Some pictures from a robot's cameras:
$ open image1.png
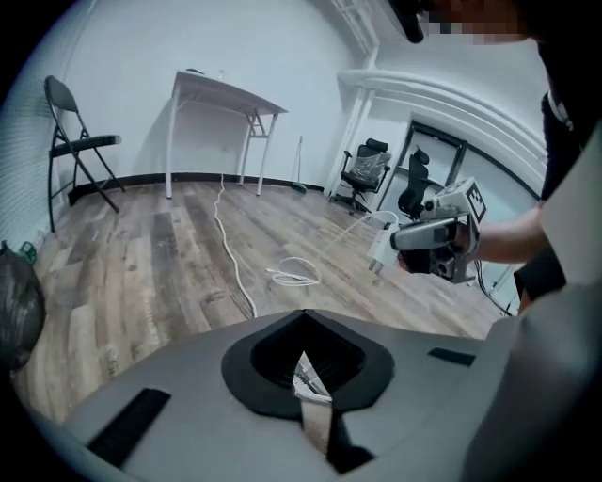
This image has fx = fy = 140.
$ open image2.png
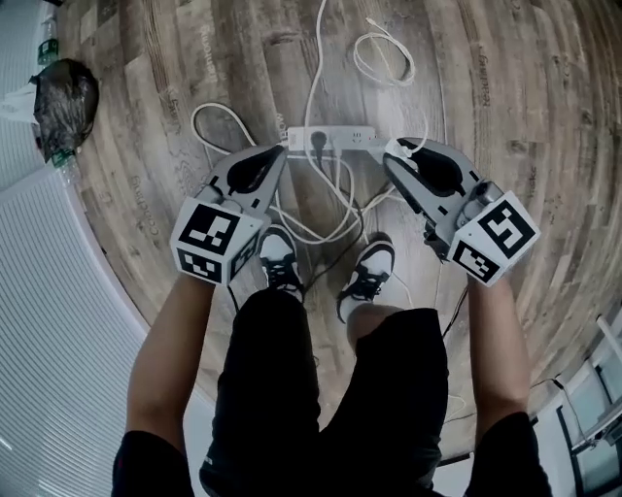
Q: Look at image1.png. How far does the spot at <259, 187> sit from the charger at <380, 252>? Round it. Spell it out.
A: One hundred twenty-seven centimetres
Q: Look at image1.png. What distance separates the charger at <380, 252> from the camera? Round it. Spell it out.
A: Seventeen centimetres
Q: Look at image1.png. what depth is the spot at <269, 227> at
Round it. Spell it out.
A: Seventy-nine centimetres
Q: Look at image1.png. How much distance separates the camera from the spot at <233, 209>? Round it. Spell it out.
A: Eighty-five centimetres
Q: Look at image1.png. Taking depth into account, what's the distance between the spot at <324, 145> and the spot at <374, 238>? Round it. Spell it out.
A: One hundred eighty-seven centimetres
